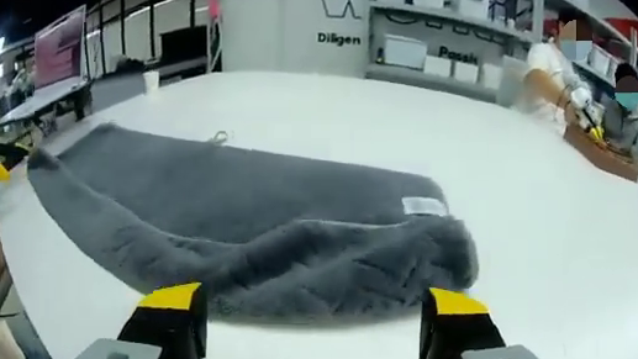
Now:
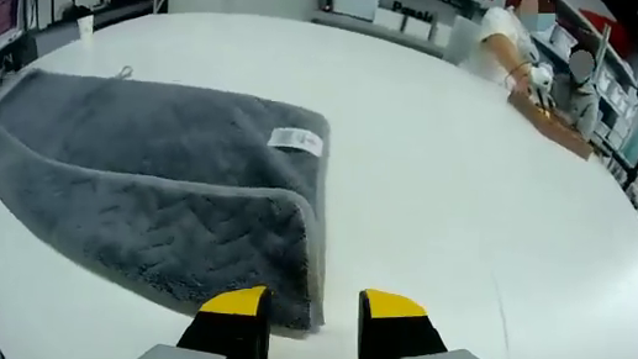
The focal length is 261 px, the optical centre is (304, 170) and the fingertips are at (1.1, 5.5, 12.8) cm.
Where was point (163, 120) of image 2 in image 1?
[291, 193]
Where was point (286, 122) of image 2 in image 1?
[410, 191]
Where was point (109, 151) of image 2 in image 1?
[241, 225]
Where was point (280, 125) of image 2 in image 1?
[406, 194]
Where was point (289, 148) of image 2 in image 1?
[422, 214]
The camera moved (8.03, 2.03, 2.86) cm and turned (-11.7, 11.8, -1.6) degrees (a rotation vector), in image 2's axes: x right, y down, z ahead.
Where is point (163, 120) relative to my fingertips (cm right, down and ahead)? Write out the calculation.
In image 1: (291, 193)
Lens distortion: too large to triangulate
Depth by eye ≈ 24.8 cm
Right of the camera ≈ -15.1 cm
Down from the camera ≈ -5.5 cm
Offset = (right, down, depth) - fingertips = (-15.1, -5.5, 24.8) - (1.1, 5.5, 12.8) = (-16.2, -11.0, 12.0) cm
Between the fingers? no
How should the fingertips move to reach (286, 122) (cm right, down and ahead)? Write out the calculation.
In image 1: (410, 191)
Lens distortion: too large to triangulate
Depth by eye ≈ 27.5 cm
Right of the camera = (x - centre x) * depth / focal length = (286 - 304) * 27.5 / 261 = -1.9 cm
Down from the camera = (y - centre y) * depth / focal length = (122 - 170) * 27.5 / 261 = -5.1 cm
Offset = (right, down, depth) - fingertips = (-1.9, -5.1, 27.5) - (1.1, 5.5, 12.8) = (-3.0, -10.6, 14.7) cm
Between the fingers? no
